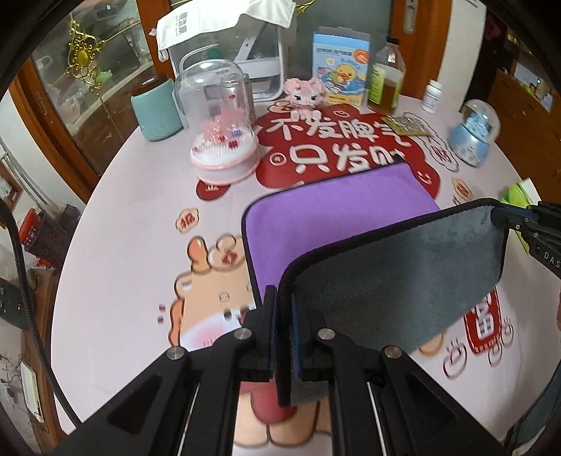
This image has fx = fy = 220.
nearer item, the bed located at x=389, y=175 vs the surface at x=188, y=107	No bed visible
